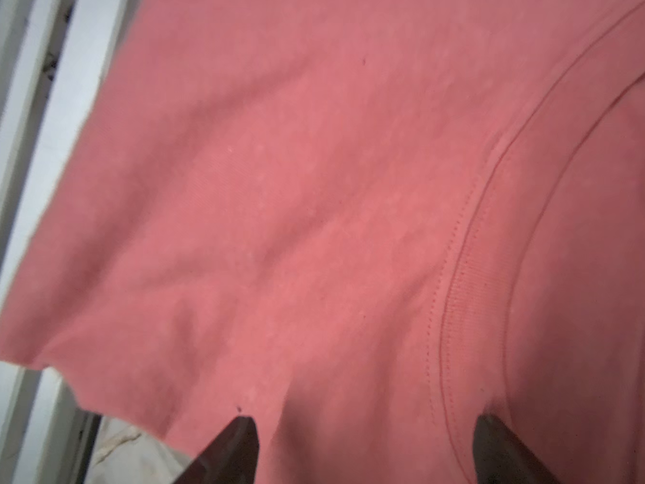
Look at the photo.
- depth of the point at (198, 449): 0.119 metres
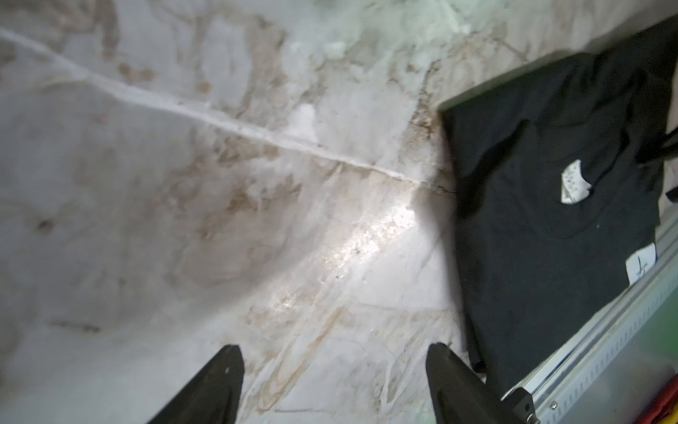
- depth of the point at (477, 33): 0.153 metres
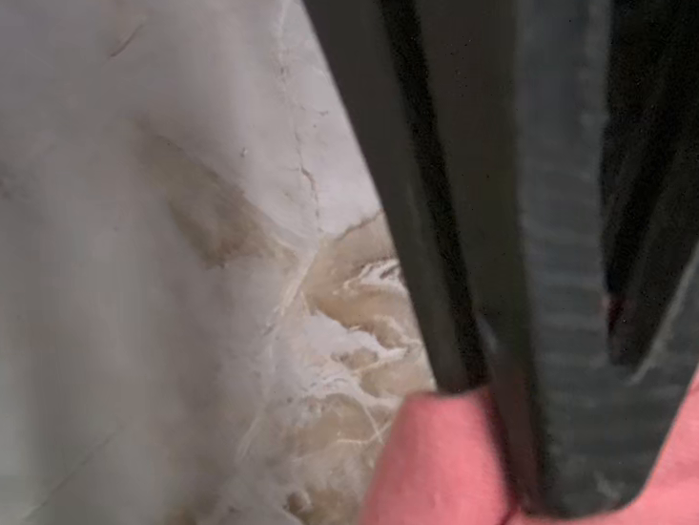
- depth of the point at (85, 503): 0.167 metres
